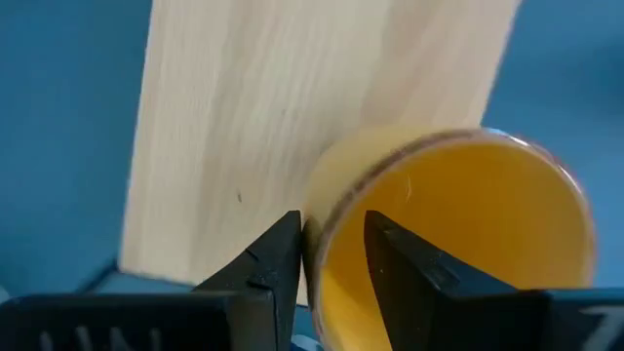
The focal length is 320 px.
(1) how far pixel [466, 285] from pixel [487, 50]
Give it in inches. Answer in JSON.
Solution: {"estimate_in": 6.6}
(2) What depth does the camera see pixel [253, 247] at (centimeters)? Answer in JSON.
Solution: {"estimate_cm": 7.7}
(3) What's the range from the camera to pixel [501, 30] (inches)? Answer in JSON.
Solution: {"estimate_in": 7.0}
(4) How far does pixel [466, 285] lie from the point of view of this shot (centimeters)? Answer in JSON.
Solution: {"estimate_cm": 6.0}
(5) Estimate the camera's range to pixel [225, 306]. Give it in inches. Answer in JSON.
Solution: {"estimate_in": 1.4}
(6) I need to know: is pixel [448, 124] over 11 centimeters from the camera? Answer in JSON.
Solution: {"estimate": true}
